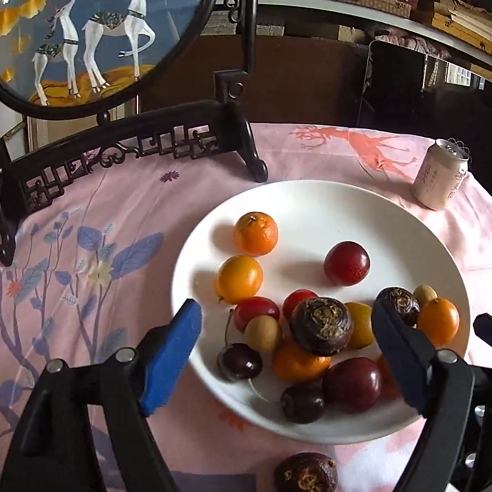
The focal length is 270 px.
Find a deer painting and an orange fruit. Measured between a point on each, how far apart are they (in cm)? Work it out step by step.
Deer painting: at (130, 24), depth: about 19.5 cm
Orange fruit: at (254, 234), depth: about 22.6 cm
Offset across the image: about 27.3 cm
Depth offset = 22.6 - 19.5 = 3.1 cm
Straight-line distance = sqrt(offset across the image^2 + depth offset^2) = sqrt(27.3^2 + 3.1^2) = 27.5 cm
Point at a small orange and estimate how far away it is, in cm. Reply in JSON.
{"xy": [439, 319], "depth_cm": 17.3}
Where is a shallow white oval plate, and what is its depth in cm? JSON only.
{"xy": [315, 214], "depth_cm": 28.6}
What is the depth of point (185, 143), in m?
0.336
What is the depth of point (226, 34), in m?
0.796
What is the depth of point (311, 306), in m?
0.159
